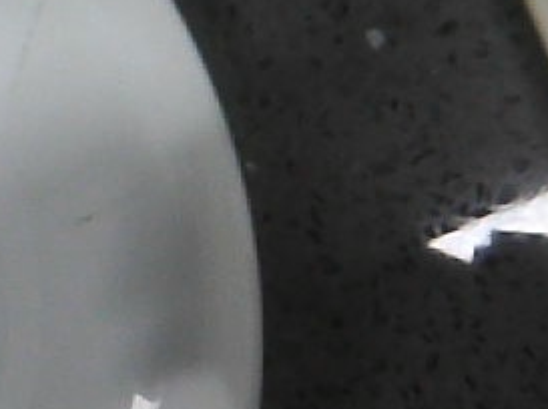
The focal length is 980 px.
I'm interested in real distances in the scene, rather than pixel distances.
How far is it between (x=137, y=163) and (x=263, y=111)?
20 millimetres

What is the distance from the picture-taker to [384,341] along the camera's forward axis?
14.5cm

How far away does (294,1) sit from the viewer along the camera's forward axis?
5.60 inches

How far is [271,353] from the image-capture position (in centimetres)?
14.7

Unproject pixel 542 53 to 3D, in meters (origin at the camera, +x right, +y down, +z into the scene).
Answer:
(0.038, -0.021, 0.140)

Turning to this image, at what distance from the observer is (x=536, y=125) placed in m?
0.141

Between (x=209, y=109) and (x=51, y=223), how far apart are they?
31 mm

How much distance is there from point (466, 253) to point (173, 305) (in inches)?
1.72

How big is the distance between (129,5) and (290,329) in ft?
0.172

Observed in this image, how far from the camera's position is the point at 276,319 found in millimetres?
146

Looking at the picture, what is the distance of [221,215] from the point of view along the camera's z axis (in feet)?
0.466

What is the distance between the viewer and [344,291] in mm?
145

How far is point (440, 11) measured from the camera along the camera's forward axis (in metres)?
0.141

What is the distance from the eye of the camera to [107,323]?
148 millimetres

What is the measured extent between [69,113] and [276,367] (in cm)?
4.9

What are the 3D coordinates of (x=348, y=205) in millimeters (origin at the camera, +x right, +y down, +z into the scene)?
(11, 0, 144)

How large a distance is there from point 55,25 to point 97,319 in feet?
0.144

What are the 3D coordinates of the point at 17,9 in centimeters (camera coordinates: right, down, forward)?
(-3.7, -2.8, 14.0)
